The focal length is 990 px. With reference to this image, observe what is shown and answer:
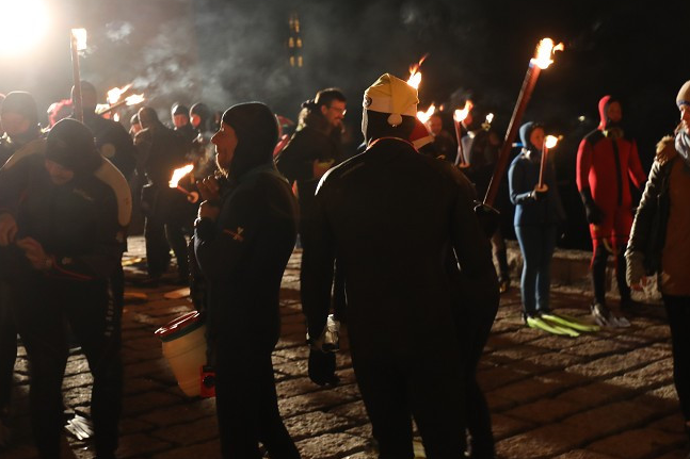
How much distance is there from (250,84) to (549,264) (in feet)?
60.2

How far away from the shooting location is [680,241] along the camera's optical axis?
17.3 ft

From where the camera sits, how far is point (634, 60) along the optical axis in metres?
31.3

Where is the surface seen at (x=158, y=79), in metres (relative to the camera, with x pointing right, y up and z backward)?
(-5.15, 4.16, -27.67)

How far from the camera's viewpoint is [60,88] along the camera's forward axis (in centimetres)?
2462

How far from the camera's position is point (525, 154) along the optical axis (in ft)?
29.5

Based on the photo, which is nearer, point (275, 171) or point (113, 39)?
point (275, 171)

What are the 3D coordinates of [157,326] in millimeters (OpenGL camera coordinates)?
(-1793, -930, -9574)

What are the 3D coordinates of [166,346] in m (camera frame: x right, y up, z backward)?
(-0.86, -0.57, -4.86)

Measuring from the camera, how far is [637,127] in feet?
98.0

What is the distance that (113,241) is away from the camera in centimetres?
531

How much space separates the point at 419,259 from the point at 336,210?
378mm

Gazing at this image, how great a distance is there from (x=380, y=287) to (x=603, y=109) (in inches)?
229

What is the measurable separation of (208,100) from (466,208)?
75.0ft

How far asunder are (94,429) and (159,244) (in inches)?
270

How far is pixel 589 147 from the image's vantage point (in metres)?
8.86

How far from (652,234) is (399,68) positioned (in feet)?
64.1

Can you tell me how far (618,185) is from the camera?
8784 mm

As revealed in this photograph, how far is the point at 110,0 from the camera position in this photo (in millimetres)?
30740

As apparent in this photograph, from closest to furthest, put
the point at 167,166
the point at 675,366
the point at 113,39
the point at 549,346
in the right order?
the point at 675,366, the point at 549,346, the point at 167,166, the point at 113,39

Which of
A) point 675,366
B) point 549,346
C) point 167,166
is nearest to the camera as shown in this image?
point 675,366

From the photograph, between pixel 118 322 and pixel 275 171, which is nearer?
pixel 275 171

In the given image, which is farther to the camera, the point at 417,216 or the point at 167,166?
the point at 167,166
